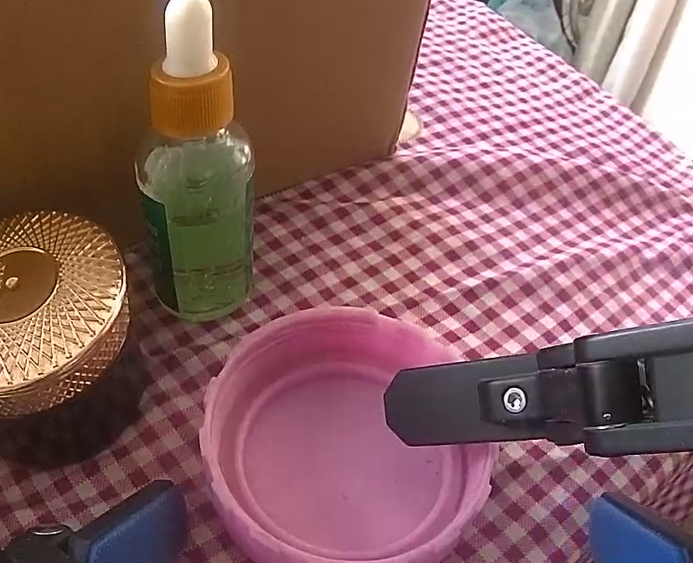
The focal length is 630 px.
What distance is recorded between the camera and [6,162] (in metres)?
0.15

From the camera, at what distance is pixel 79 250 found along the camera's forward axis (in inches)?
5.56

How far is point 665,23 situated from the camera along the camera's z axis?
938 millimetres

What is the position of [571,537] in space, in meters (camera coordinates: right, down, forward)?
(0.058, 0.066, 0.148)

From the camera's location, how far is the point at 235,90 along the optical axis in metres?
0.18

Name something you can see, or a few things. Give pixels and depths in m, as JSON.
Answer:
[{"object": "gold patterned lid", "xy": [28, 323], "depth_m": 0.126}]

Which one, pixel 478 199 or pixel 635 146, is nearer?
pixel 478 199

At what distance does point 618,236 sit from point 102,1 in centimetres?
20.4

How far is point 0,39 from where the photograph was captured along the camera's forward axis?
0.406 feet

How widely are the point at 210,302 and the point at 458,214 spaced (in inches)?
3.95

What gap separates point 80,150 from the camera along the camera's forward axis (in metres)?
0.16

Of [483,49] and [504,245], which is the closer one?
[504,245]

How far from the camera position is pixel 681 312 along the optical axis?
0.21 m

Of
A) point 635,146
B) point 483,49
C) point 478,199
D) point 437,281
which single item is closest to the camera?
point 437,281

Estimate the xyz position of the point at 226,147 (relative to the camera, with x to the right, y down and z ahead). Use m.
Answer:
(-0.029, -0.033, 0.150)

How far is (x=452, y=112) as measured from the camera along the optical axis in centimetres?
28.3

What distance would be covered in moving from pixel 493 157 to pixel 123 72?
0.15 metres

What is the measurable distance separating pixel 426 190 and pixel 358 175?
2.6 centimetres
